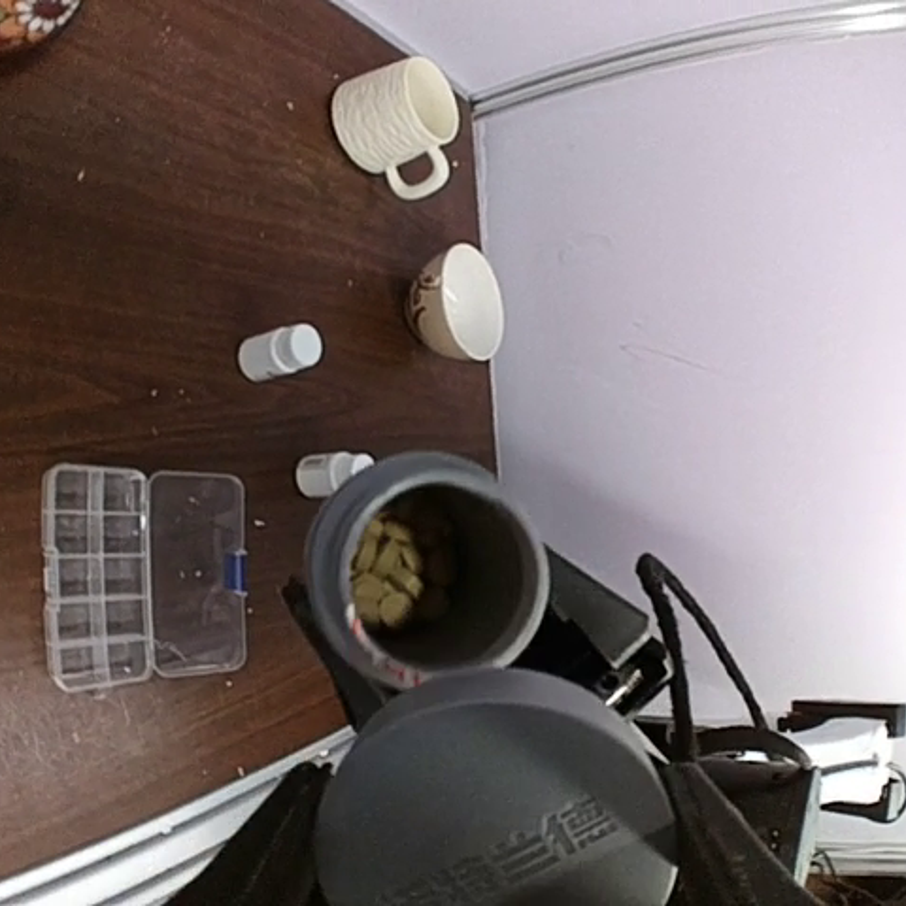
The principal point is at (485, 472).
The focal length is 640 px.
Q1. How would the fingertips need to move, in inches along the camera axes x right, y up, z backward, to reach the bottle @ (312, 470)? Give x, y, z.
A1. (-5.3, 2.1, -14.8)

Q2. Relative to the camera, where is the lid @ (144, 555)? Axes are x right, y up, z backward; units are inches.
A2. (-8.4, -2.1, -14.0)

